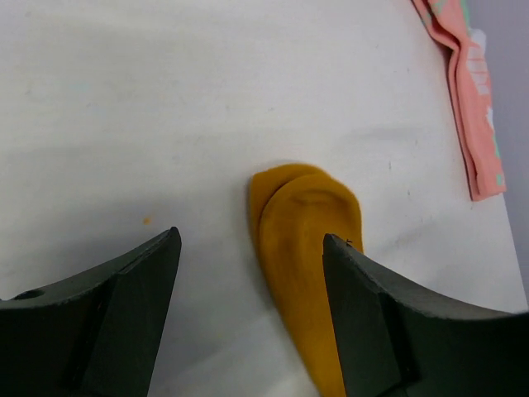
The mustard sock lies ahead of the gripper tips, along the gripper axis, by 4.1 cm.
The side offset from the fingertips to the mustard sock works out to 2.7 cm to the right.
